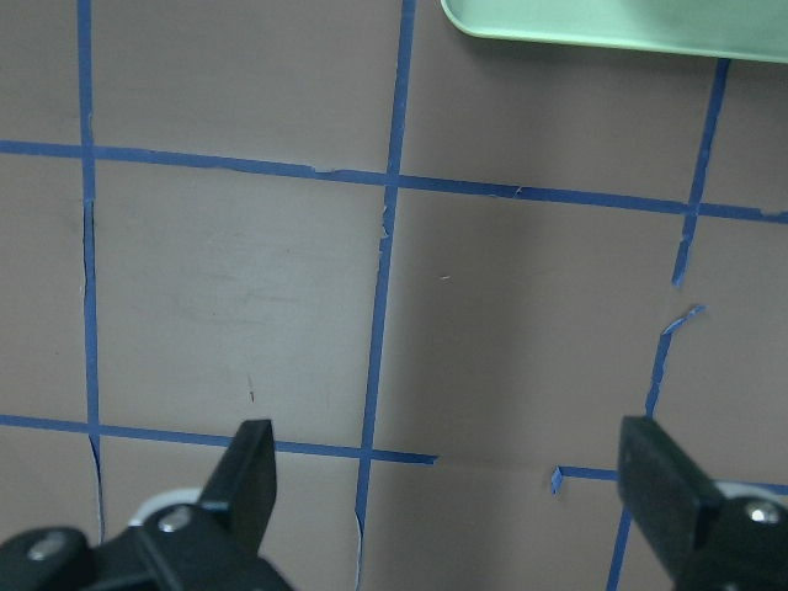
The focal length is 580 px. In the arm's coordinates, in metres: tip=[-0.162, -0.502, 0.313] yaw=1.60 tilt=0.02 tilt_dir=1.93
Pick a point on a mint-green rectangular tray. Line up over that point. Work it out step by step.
Mint-green rectangular tray: pixel (745, 30)
Spot straight below the gripper: (421, 263)
Offset right in the image ≈ 0.241 m
Offset up in the image ≈ 0.171 m
Image right, in the arm's axes = (cos(yaw), sin(yaw)) = (cos(1.60), sin(1.60)) = (-0.029, 1.000)
Image up, in the arm's axes = (-sin(yaw), cos(yaw)) = (-1.000, -0.029)
Move = offset right × image right + offset up × image up = 0.241 × (-0.029, 1.000) + 0.171 × (-1.000, -0.029) = (-0.178, 0.236) m
Target = tip + move = (-0.162, -0.502) + (-0.178, 0.236) = (-0.340, -0.266) m
Distance to move = √((-0.178)² + 0.236²) = 0.296 m
Lined up before moving (within 0.02 m)? 0.296 ≥ 0.02, so no
